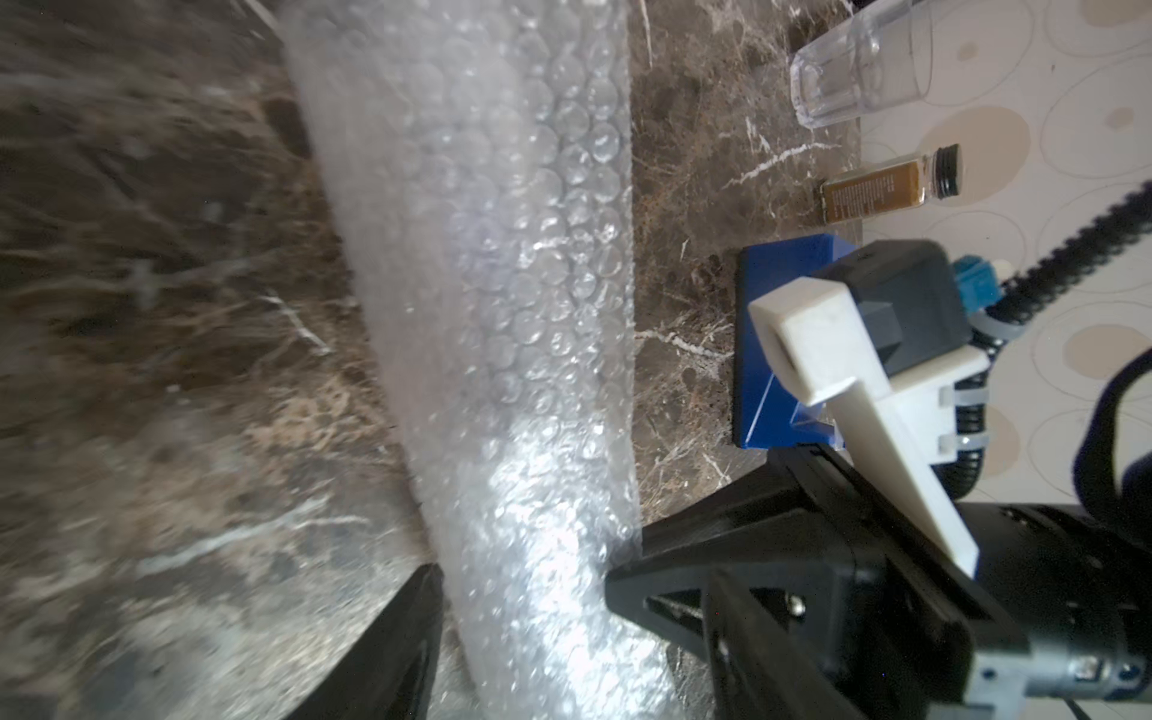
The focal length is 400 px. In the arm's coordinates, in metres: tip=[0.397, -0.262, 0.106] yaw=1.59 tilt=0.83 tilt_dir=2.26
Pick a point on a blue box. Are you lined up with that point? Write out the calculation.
Blue box: pixel (774, 421)
Going straight down, the gripper lands at: (423, 492)
Error right in the image ≈ 0.253 m
Error up in the image ≈ 0.007 m
Image right, in the arm's axes = (cos(yaw), sin(yaw)) = (cos(1.59), sin(1.59)) = (-0.019, 1.000)
Image up, in the arm's axes = (-sin(yaw), cos(yaw)) = (-1.000, -0.019)
Move = error right · image right + error up · image up = 0.253 · (-0.019, 1.000) + 0.007 · (-1.000, -0.019) = (-0.012, 0.253) m
Goal = tip + move = (0.397, -0.262) + (-0.012, 0.253) = (0.385, -0.009) m
Length of the move = √((-0.012)² + 0.253²) = 0.253 m
Lined up (within 0.02 m)? 0.253 ≥ 0.02, so no
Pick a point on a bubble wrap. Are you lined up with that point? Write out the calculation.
Bubble wrap: pixel (465, 101)
Going straight down, the gripper lands at: (423, 492)
Error right in the image ≈ -0.016 m, ignoring height (the point only appears right of the landing spot because of the viewpoint)
Error up in the image ≈ 0.112 m
Image right, in the arm's axes = (cos(yaw), sin(yaw)) = (cos(1.59), sin(1.59)) = (-0.019, 1.000)
Image up, in the arm's axes = (-sin(yaw), cos(yaw)) = (-1.000, -0.019)
Move = error right · image right + error up · image up = -0.016 · (-0.019, 1.000) + 0.112 · (-1.000, -0.019) = (-0.112, -0.018) m
Goal = tip + move = (0.397, -0.262) + (-0.112, -0.018) = (0.285, -0.280) m
Length of the move = √((-0.112)² + (-0.018)²) = 0.113 m
Lined up (within 0.02 m)? 0.113 ≥ 0.02, so no
